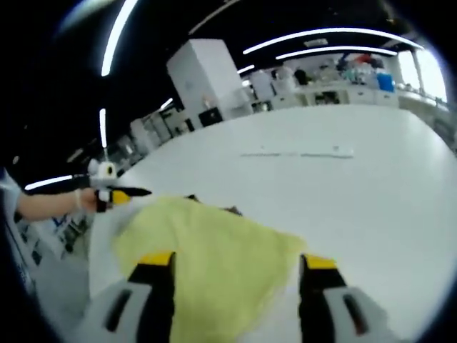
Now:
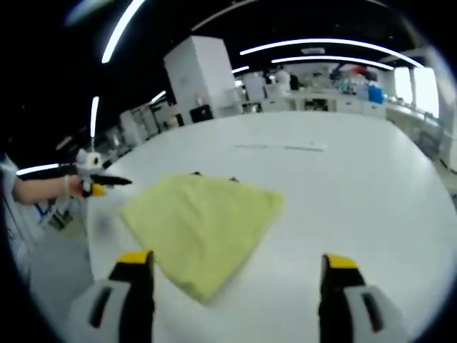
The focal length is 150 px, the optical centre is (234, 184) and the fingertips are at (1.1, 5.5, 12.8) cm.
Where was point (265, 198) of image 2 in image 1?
[277, 241]
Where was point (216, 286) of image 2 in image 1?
out of view
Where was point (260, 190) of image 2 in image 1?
[269, 230]
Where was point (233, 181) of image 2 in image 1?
[233, 214]
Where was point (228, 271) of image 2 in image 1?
out of view
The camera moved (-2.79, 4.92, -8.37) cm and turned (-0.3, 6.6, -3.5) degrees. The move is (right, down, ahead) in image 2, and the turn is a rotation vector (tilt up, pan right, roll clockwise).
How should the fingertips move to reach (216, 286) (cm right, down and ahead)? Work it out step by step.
Same point in image 1: out of view, so can't triangulate
Estimated depth ≈ 14.0 cm
Right of the camera ≈ -2.1 cm
Down from the camera ≈ 11.6 cm
From the fingertips = (right, down, depth) − fingertips = (-2.1, 11.6, 14.0) − (1.1, 5.5, 12.8) = (-3.2, 6.1, 1.2) cm
Between the fingers? no
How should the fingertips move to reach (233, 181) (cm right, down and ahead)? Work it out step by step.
Same point in image 1: (233, 214)
Lens distortion: small
Without the rotation = (233, 214) rotated by (0.3, -6.6, 3.5) degrees = (214, 213)
Shift in y = 213 − 181 = 32 px
Pixels from centre = 213 − 184 = 29 px
Depth = (focal length × move down − pixels from centre × move ahead) / shift = (150 × 4.92 − 29 × (-8.37)) / 32 = (738 − (-242.73)) / 32 = 980.73 / 32 = 30.6 cm
Right of the camera = (x − centre x) × depth / focal length = (233 − 234) × 30.6 / 150 = -0.2 cm
Down from the camera = (y − centre y) × depth / focal length = (181 − 184) × 30.6 / 150 = -0.6 cm
From the fingertips = (right, down, depth) − fingertips = (-0.2, -0.6, 30.6) − (1.1, 5.5, 12.8) = (-1.3, -6.1, 17.8) cm
Between the fingers? no
